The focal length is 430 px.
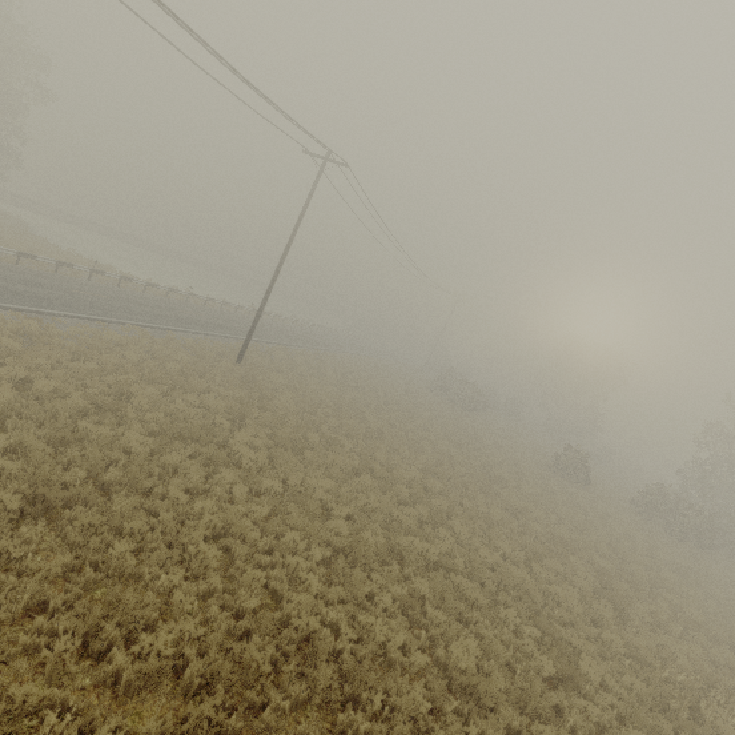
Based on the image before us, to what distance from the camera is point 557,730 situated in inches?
339

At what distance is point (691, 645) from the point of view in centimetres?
1358

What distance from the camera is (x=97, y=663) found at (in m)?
6.35

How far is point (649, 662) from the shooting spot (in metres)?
11.8

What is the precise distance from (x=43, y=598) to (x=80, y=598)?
2.06ft

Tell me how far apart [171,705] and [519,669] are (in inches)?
289

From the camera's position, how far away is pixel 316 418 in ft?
63.3

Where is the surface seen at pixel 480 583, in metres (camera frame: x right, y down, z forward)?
(3.38, 6.44, 12.81)

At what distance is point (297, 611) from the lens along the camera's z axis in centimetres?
844

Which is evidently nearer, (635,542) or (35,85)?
(635,542)

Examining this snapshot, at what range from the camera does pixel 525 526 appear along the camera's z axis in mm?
17766

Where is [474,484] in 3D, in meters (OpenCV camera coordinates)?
(5.25, 5.65, 20.77)

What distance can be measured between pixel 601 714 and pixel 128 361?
59.5 ft

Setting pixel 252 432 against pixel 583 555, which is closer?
pixel 252 432

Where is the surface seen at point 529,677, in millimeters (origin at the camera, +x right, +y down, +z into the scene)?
(3567, 6783, 9463)

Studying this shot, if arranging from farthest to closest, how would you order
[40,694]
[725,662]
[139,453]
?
[725,662], [139,453], [40,694]

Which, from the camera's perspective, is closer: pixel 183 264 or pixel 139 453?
pixel 139 453

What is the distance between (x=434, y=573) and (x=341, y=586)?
3.03 meters

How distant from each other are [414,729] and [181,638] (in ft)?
13.8

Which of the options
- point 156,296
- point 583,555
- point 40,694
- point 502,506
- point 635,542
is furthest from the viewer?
point 156,296
